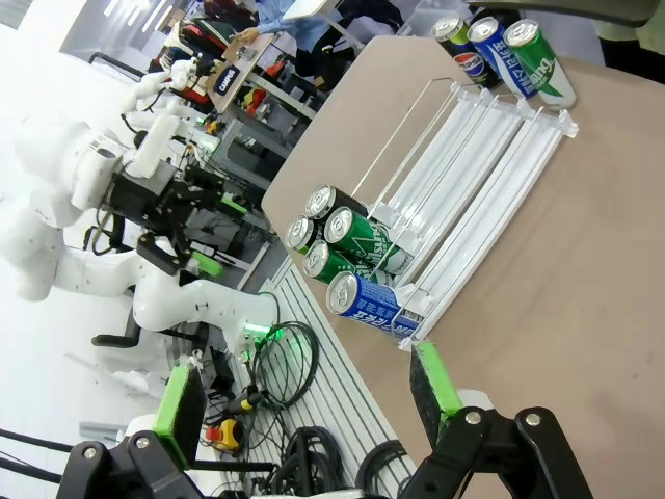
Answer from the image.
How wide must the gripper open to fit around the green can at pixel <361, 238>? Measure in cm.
Somewhere near 5.4 cm.
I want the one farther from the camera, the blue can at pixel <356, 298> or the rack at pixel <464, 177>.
The rack is the farther one.
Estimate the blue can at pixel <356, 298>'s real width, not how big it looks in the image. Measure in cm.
Looks like 5.0 cm.
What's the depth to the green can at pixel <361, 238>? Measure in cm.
48.2 cm or so.
